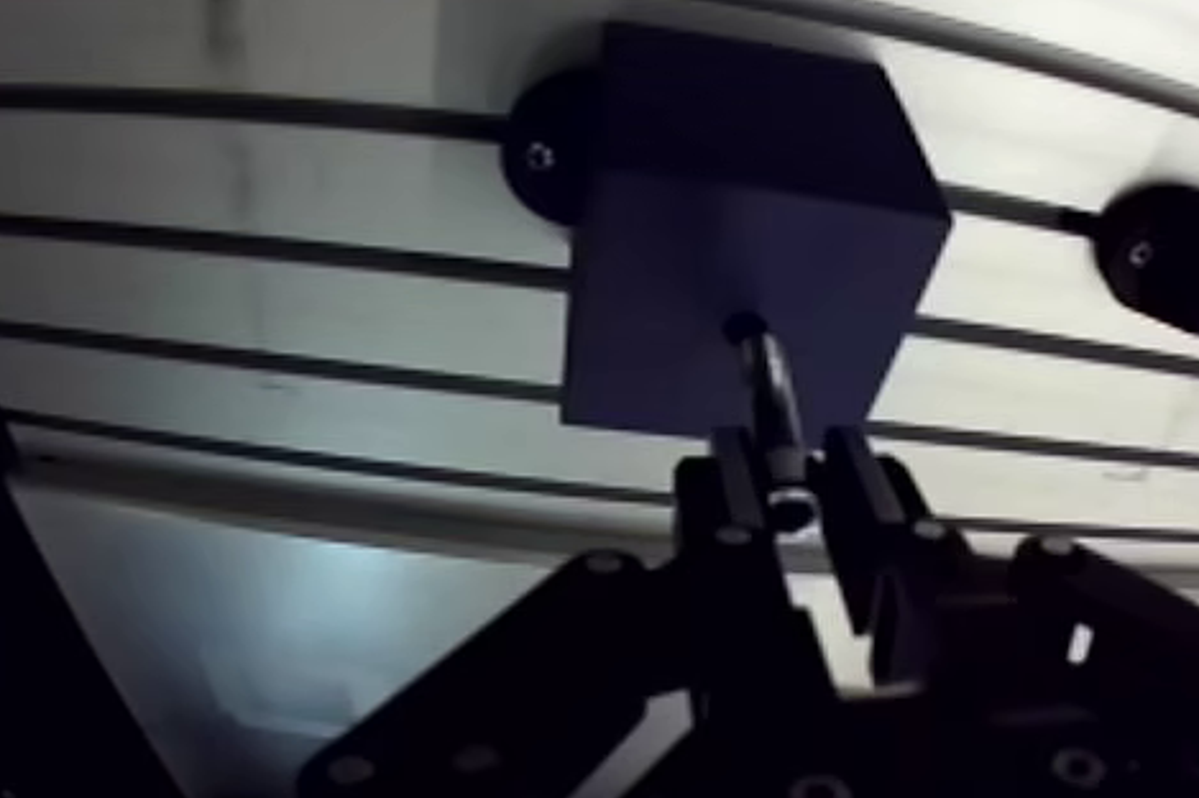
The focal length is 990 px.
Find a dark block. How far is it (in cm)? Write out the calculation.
Position in the image: (765, 208)
Edges: (583, 221), (930, 273)
Apparent span = sqrt((930 - 583)^2 + (273 - 221)^2) = 351 px
True span: about 7.5 cm
Distance = focal length * true span / apparent span = 990 * 7.5 / 351 = 21.2 cm
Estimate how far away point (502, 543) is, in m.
0.379
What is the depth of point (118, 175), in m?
0.268
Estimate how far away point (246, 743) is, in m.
0.525
